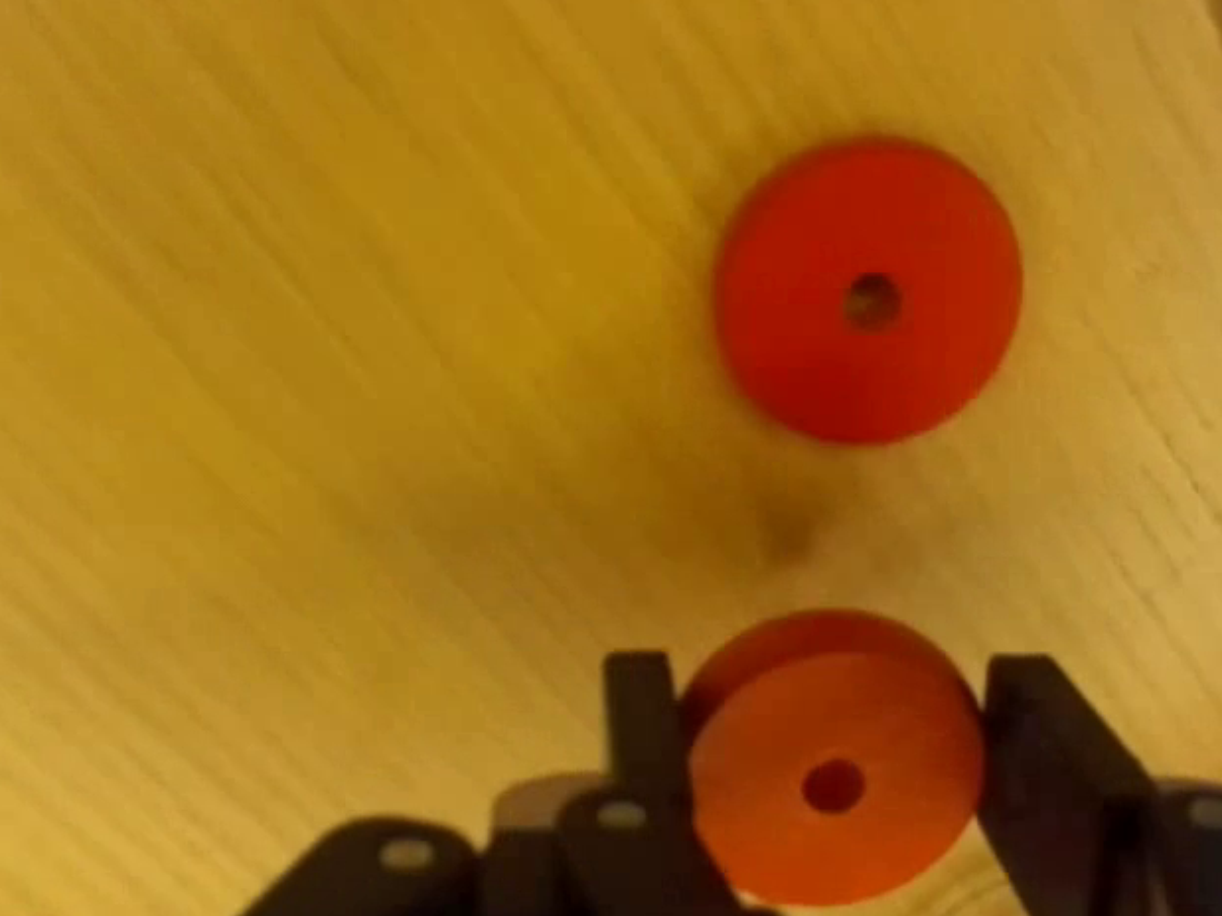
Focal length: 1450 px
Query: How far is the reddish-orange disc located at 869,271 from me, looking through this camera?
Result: approx. 17.0 cm
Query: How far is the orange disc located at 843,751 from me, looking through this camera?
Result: approx. 16.3 cm
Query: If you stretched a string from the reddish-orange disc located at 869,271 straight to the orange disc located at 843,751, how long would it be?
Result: approx. 5.6 cm
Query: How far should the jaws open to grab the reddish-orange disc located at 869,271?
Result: approx. 3.6 cm
